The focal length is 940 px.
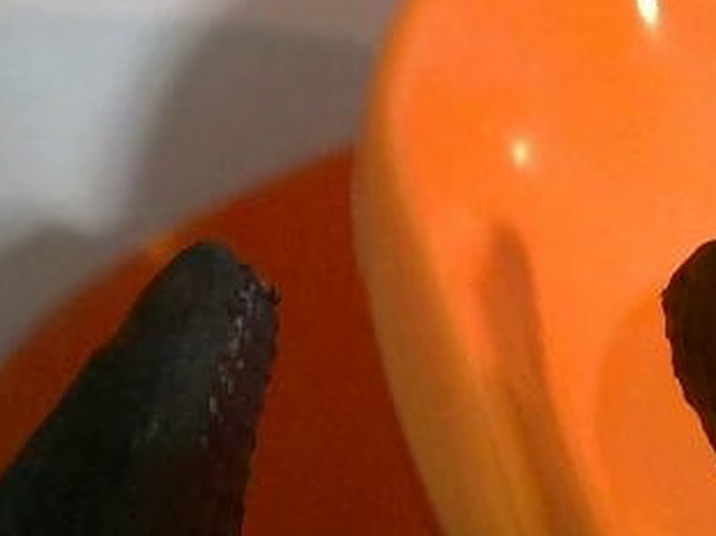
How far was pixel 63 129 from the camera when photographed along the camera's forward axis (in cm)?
18.6

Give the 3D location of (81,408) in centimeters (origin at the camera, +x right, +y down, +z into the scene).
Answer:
(-2.1, 1.1, 7.2)

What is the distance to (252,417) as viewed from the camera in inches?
3.52

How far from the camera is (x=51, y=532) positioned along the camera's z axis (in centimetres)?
6.2

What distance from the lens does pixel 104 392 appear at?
0.241ft

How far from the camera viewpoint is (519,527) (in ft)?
0.27

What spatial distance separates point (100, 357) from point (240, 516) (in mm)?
19

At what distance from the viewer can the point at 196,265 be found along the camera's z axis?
9.2cm

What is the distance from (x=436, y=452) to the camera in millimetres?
90

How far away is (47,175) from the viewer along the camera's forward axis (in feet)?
0.58

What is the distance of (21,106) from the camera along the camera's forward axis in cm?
18.7

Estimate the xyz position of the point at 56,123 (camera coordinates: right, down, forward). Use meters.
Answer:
(-0.060, -0.029, 0.186)

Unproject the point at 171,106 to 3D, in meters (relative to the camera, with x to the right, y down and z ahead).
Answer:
(-0.039, -0.034, 0.196)

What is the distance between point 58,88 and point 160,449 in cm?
14.2
